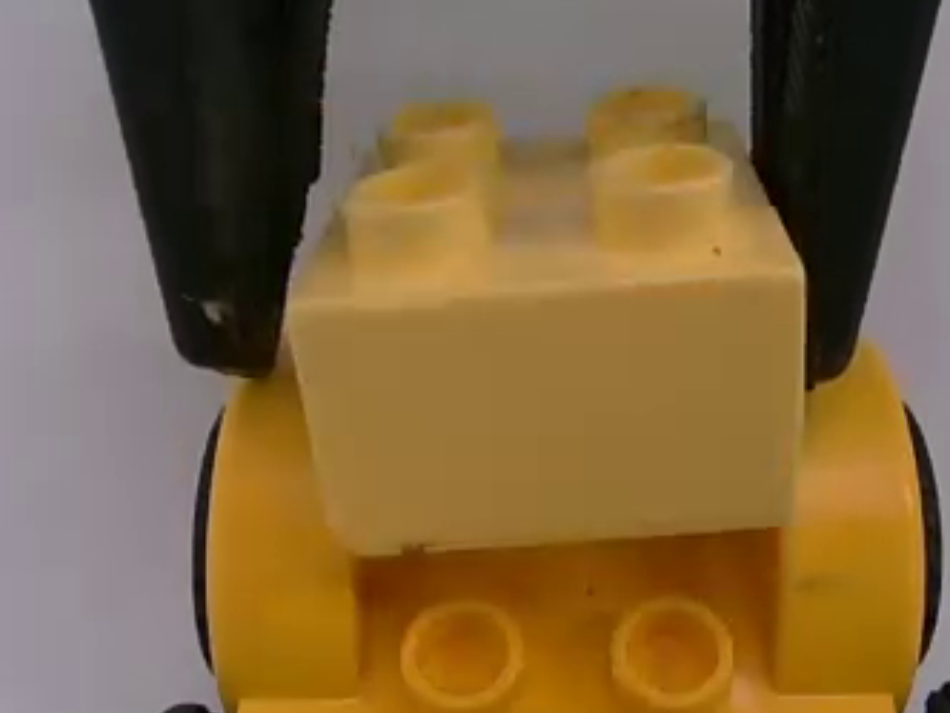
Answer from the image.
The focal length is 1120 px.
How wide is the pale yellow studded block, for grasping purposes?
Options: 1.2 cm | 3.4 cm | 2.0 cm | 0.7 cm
3.4 cm
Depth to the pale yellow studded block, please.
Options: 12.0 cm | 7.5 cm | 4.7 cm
7.5 cm
